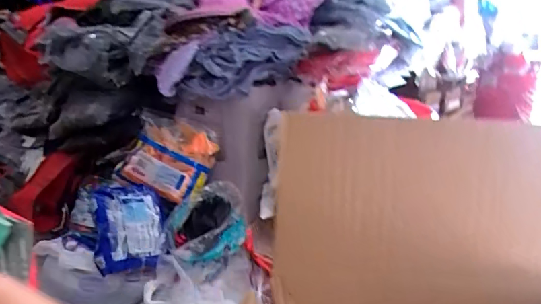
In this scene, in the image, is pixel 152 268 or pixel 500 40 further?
pixel 500 40

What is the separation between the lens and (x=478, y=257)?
618mm

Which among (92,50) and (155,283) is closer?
(155,283)

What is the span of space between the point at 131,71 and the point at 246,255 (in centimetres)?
68.1

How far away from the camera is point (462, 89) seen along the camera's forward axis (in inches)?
98.48

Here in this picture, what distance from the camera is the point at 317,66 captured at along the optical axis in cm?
135.0

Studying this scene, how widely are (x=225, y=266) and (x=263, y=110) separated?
46.7 centimetres

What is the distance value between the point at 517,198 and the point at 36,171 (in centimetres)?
159.7

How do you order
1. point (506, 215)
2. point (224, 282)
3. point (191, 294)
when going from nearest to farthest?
point (506, 215) → point (191, 294) → point (224, 282)

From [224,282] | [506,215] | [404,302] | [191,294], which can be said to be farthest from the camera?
[224,282]

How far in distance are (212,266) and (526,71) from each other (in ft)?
7.40

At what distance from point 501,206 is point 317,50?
2.774 ft

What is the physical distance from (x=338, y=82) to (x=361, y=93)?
0.22 meters

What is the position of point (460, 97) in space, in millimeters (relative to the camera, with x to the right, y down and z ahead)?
(1107, -319, 2531)

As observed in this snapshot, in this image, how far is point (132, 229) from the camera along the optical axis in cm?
111.5

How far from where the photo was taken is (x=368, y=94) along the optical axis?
1117mm

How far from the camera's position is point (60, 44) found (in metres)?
1.40

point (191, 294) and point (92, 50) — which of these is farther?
point (92, 50)

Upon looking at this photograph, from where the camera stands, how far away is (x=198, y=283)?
3.839 ft

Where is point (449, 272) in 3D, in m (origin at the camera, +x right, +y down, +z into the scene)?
(0.261, 0.176, 0.634)

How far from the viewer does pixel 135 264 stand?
42.68 inches

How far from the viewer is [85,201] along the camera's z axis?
4.337 ft

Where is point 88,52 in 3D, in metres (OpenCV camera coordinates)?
(-0.562, -0.308, 1.342)
